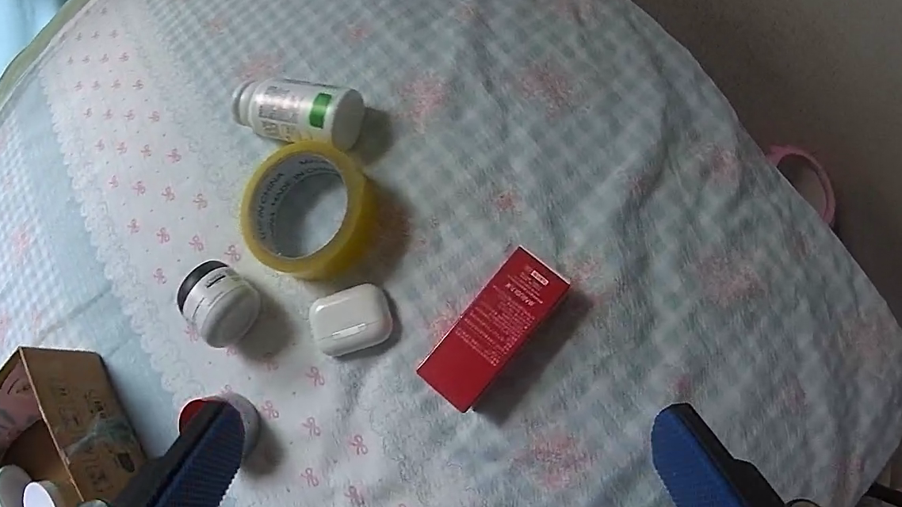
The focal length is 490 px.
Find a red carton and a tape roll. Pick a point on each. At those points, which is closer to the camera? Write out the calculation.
Red carton: pixel (524, 287), depth: about 29.6 cm
Tape roll: pixel (295, 162), depth: about 34.5 cm
Depths: 29.6 < 34.5
Closer to the camera: red carton
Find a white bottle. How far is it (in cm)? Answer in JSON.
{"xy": [282, 108], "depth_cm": 33.6}
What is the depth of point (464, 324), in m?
0.298
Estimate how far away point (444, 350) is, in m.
0.297
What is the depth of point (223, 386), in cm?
35.6
